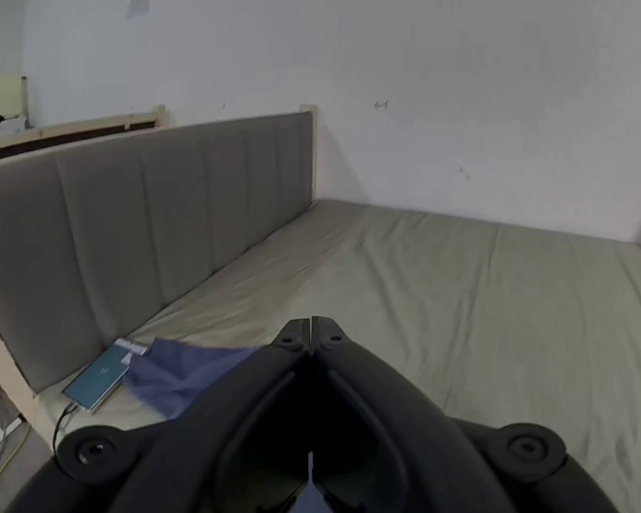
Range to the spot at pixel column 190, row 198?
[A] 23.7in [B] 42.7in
A
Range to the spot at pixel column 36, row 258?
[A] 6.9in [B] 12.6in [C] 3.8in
B
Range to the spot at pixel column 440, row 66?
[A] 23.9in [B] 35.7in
B
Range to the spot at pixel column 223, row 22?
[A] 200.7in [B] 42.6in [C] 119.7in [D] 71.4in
B
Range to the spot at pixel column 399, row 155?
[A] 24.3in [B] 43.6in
B
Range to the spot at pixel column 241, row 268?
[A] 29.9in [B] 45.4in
A
